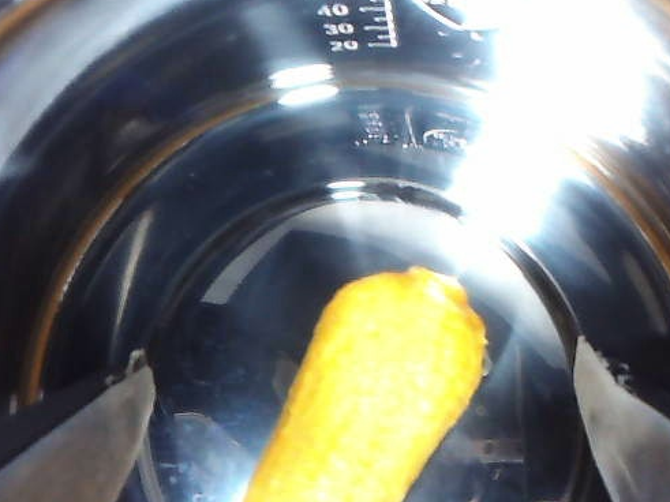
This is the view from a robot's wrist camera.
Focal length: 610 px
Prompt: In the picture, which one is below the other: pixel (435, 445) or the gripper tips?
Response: pixel (435, 445)

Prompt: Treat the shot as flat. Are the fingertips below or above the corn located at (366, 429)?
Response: above

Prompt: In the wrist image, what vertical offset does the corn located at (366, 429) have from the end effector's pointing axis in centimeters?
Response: 0.6 cm down

